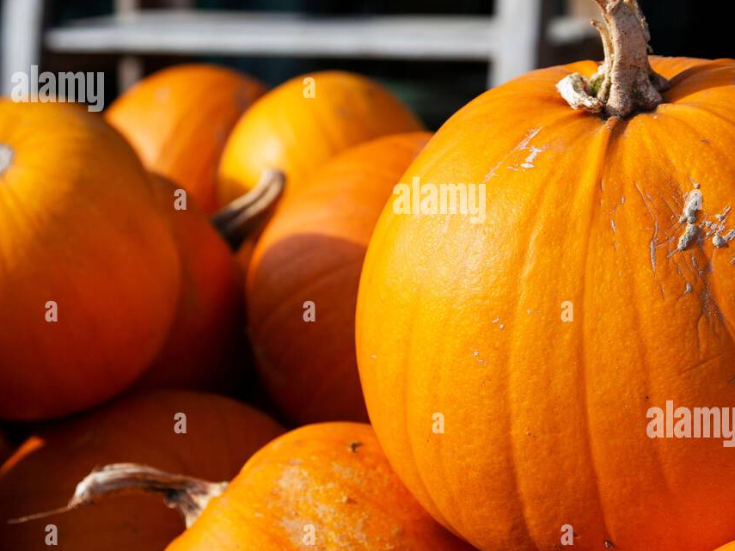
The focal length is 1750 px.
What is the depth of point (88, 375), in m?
0.998
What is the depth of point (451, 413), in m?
0.813
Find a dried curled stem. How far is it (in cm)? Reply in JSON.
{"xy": [138, 481], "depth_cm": 86.9}
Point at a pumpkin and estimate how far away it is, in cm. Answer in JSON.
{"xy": [651, 313], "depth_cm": 78.0}
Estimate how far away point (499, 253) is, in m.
0.800
